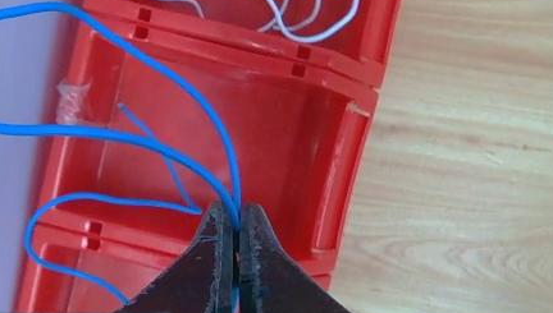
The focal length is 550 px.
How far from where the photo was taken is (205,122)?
379 mm

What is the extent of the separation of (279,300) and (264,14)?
31.3 centimetres

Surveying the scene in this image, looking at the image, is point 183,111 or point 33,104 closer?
point 33,104

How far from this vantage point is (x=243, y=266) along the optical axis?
0.325 feet

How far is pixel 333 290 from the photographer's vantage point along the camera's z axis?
39.6 centimetres

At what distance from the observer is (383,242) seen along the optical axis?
0.395 meters

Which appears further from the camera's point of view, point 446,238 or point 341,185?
point 446,238

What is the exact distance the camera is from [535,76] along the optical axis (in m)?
0.392

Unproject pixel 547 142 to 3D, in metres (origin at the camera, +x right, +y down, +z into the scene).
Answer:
(0.188, -0.010, 0.396)

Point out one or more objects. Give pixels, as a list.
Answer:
- thin blue cable (9, 17)

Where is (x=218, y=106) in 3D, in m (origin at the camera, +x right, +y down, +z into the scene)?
(-0.041, -0.034, 0.379)

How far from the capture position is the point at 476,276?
401mm

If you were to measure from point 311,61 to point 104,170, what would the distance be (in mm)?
167

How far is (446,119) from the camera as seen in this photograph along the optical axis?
1.284 ft

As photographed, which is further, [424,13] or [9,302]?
[424,13]

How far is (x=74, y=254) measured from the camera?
1.150 feet

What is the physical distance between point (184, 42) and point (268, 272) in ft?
0.743

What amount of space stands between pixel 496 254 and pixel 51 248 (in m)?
0.298
